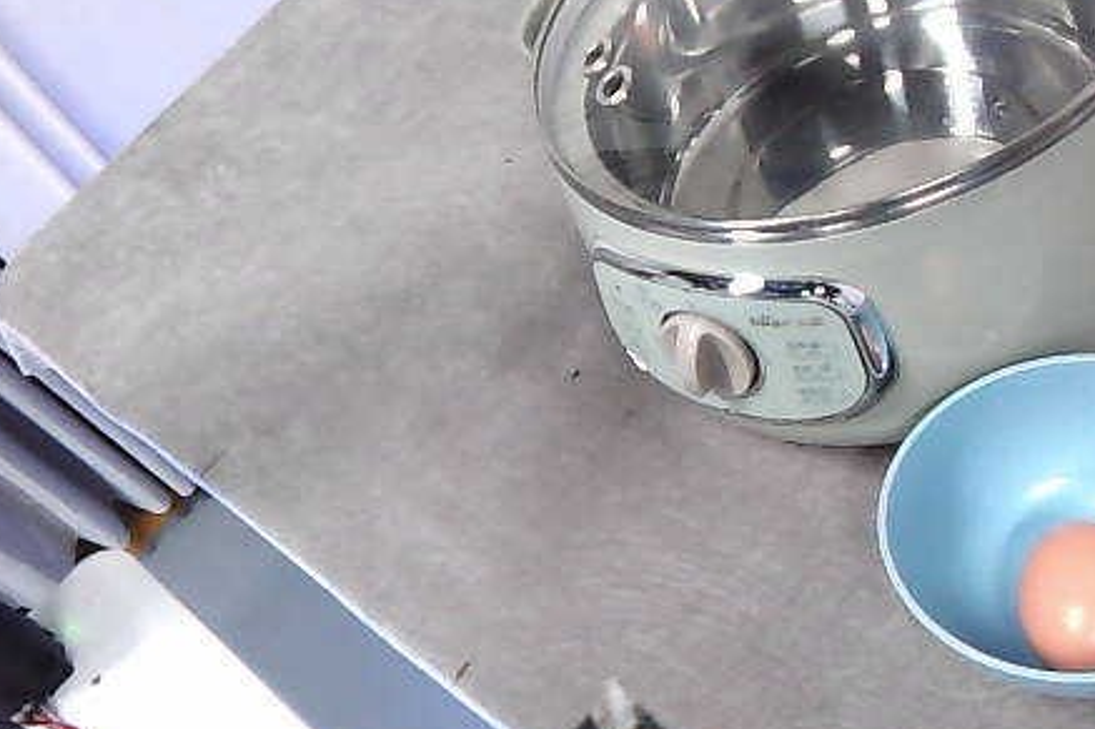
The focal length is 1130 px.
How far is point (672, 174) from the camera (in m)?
0.483
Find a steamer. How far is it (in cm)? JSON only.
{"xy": [953, 254], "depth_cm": 35.6}
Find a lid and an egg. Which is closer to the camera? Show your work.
Lid: at (865, 53), depth ≈ 48.7 cm
Egg: at (1091, 592), depth ≈ 36.1 cm
Comparison: 36.1 < 48.7
Closer to the camera: egg
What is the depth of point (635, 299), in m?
0.415
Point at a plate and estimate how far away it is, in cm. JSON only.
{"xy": [978, 489], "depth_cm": 40.7}
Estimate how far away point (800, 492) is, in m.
0.466
